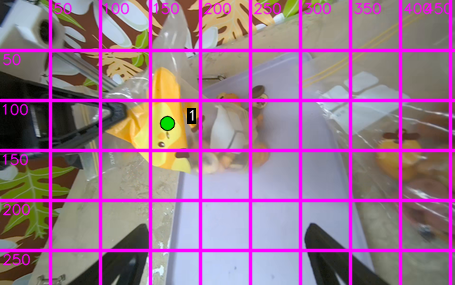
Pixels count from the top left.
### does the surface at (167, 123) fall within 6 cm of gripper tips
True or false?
False

